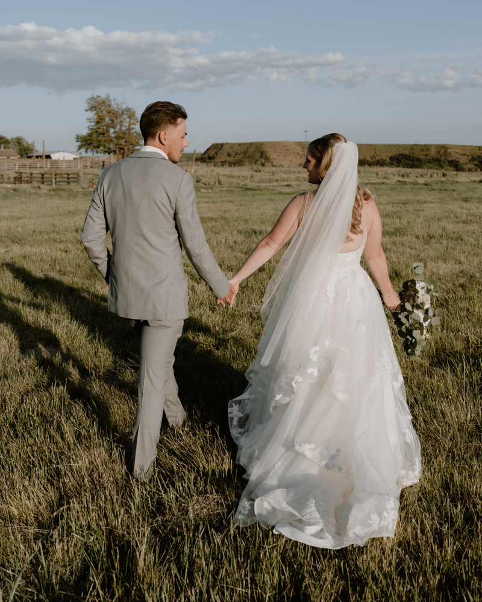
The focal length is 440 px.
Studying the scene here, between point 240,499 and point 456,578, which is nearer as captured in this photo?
point 456,578

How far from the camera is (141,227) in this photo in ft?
9.54

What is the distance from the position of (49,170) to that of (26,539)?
54.0 m

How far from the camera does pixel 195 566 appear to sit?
2.29 m

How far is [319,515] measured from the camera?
254 cm

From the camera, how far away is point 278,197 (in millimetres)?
28078

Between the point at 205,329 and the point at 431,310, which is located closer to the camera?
the point at 431,310

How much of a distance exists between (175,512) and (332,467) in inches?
39.5

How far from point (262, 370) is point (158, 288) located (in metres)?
1.05

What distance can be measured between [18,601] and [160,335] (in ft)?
5.31

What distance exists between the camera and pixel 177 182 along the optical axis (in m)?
2.85

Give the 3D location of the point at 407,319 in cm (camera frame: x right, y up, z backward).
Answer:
(145, -16, -385)

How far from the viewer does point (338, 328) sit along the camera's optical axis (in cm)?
304

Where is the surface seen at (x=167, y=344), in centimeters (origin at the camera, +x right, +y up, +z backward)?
(-51, -31, -310)

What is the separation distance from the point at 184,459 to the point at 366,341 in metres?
1.55

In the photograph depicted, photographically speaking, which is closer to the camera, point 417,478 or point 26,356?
point 417,478

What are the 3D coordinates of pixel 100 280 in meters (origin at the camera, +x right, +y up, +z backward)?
(-2.70, 0.39, -8.48)

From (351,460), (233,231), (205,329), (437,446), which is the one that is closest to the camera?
(351,460)

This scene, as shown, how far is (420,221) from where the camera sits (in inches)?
611

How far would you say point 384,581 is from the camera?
7.18 feet

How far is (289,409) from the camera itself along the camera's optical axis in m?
2.93

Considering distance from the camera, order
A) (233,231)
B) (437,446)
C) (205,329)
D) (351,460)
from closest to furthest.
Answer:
(351,460) < (437,446) < (205,329) < (233,231)

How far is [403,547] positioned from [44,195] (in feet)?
109
